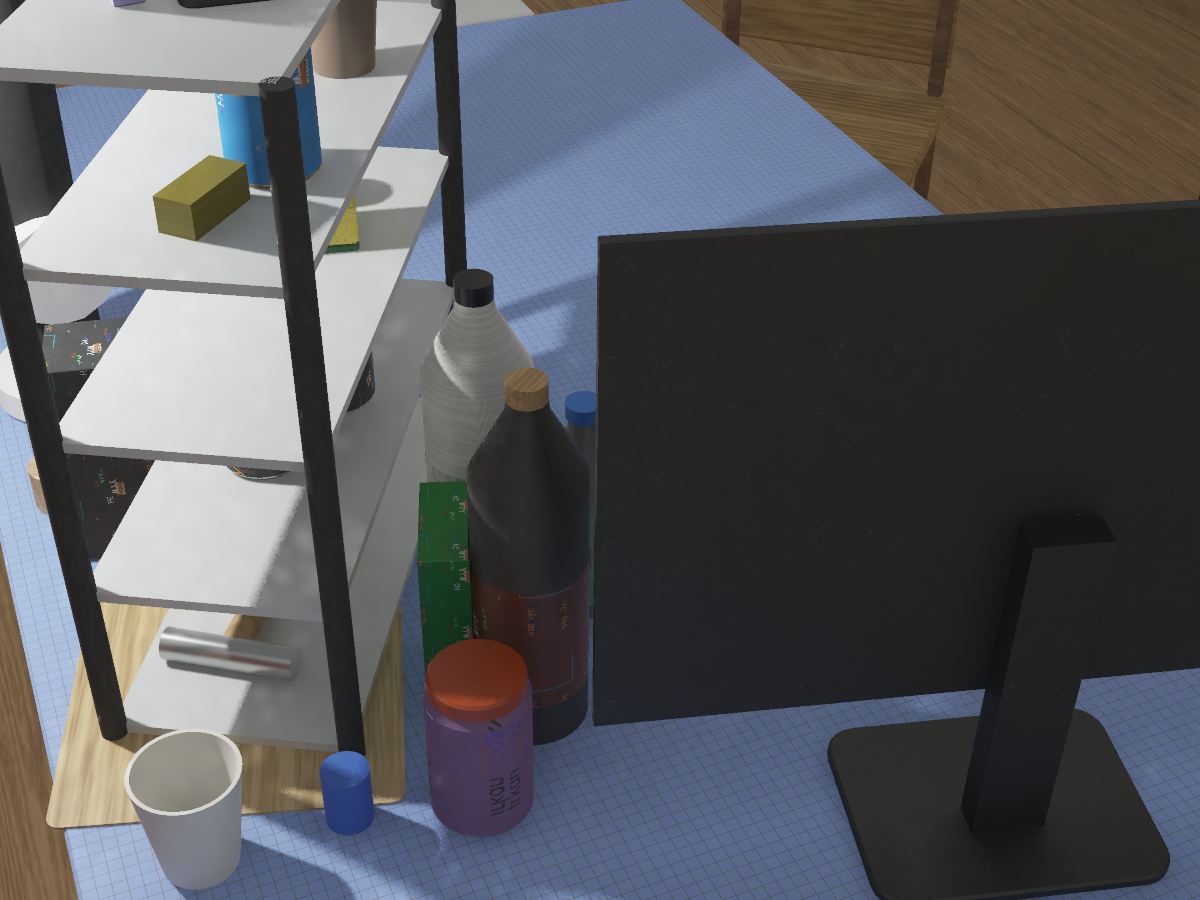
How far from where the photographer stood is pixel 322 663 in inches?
52.39

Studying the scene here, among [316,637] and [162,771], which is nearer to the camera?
[162,771]

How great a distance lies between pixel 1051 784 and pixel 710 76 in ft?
4.40

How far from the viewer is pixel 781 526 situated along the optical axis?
1.03m

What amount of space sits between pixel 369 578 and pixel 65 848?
0.97 meters

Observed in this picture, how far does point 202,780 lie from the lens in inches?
46.49

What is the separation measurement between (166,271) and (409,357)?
0.43m

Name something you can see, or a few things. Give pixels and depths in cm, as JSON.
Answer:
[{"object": "cup", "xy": [186, 785], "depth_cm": 118.1}, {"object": "box", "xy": [444, 566], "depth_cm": 119.3}]

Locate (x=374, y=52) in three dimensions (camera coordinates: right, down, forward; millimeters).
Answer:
(-174, -306, 1273)

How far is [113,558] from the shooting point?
122.5 centimetres

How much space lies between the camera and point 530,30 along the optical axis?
2397 mm

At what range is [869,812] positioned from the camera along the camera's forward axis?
3.979 feet

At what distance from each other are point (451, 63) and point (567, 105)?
80.2 cm

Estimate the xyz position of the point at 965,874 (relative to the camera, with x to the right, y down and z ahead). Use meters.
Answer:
(0.258, 0.300, 1.168)

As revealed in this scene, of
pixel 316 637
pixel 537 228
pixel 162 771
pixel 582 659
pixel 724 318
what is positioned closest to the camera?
pixel 724 318

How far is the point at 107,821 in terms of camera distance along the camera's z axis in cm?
120.8

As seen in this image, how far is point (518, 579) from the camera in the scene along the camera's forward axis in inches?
46.28

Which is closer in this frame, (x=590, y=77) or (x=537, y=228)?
(x=537, y=228)
